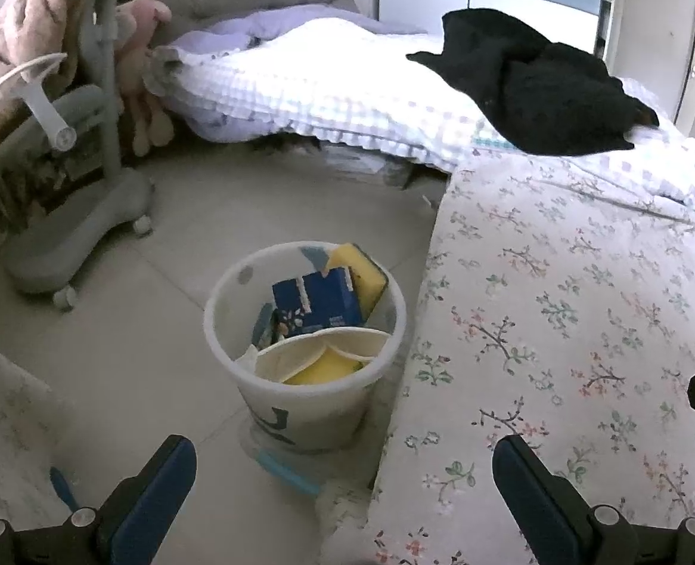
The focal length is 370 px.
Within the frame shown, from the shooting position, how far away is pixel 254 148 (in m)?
1.320

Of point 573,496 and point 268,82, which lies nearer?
point 573,496

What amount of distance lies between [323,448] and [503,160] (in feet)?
1.528

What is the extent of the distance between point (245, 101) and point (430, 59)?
525 mm

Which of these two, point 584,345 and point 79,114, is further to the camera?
point 79,114

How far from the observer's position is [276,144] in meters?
1.265

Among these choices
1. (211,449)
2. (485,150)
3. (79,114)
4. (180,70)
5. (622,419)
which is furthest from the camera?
(180,70)

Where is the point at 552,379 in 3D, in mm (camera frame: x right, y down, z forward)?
(160, 71, 245)

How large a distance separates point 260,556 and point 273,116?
0.977 metres

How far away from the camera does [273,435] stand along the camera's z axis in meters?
0.366

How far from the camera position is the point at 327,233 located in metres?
0.902

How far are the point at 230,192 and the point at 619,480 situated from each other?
113.3cm

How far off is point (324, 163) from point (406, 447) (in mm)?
1038

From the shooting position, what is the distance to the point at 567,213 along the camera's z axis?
16.96 inches

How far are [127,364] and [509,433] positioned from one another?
2.217ft

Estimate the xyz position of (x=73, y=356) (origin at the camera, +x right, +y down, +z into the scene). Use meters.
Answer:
(-0.600, 0.138, 0.622)

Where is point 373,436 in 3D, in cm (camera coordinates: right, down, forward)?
(2.9, 16.9, 37.8)

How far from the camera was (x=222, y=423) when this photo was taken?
21.12 inches

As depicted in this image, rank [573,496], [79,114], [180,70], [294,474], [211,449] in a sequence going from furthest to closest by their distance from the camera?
[180,70] → [79,114] → [211,449] → [294,474] → [573,496]

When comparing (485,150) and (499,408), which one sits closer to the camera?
(499,408)

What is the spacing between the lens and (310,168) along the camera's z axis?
3.837ft

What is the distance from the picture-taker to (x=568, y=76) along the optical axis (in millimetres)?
470

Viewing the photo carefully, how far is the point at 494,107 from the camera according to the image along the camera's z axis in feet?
1.765
